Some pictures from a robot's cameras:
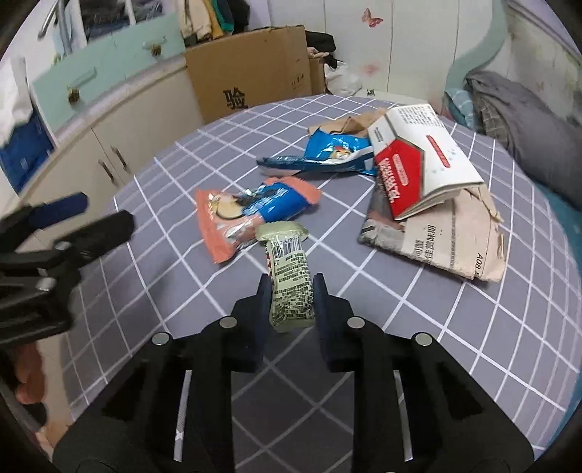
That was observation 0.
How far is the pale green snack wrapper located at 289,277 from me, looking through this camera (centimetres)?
12.4 centimeters
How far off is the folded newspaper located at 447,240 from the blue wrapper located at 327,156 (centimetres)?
12.1 centimeters
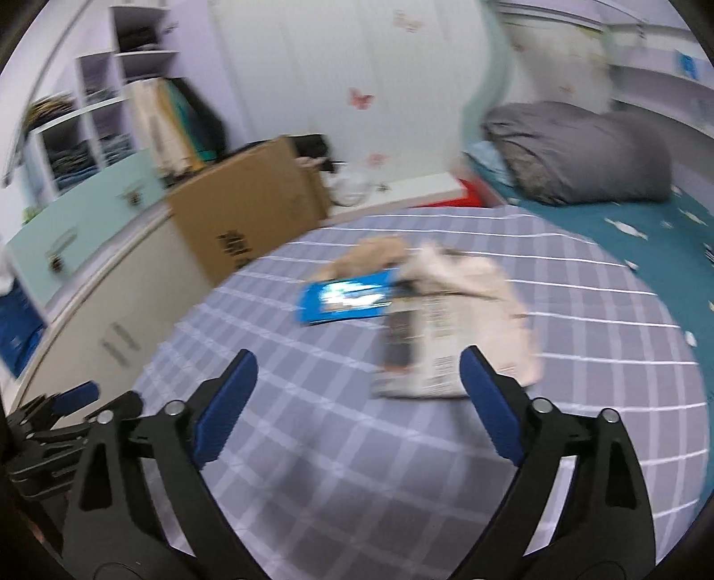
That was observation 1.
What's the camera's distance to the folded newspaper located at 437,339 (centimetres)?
17.4 centimeters
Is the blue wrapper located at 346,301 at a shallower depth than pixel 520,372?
No
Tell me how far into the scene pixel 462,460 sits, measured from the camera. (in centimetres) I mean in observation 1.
12.0 centimeters
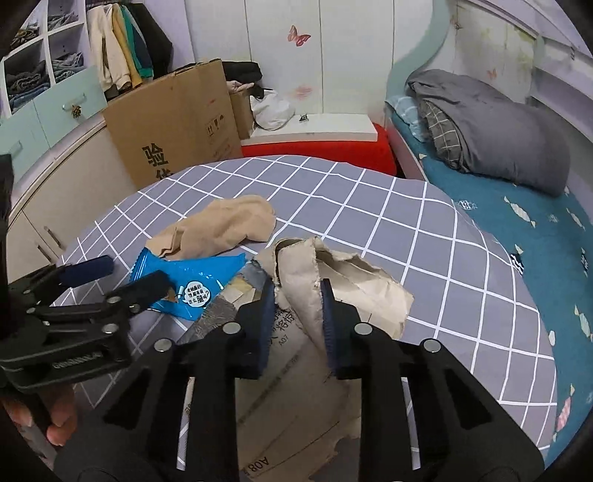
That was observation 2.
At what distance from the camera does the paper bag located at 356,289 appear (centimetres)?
11.7 centimeters
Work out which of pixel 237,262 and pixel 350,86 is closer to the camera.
Pixel 237,262
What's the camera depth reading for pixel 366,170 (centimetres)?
22.7 centimeters
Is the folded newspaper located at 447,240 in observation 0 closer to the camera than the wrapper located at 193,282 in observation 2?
Yes
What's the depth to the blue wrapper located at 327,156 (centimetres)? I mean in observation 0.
19.0 centimeters
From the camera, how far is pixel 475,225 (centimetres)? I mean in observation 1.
30.2 centimeters
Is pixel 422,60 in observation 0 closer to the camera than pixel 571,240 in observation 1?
No
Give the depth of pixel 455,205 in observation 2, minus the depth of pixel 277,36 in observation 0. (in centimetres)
-38.6 centimeters
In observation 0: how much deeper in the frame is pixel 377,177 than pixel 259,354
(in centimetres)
11.5 centimeters
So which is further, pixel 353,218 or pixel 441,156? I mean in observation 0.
Pixel 353,218
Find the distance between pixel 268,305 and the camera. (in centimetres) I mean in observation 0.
9.5 centimeters
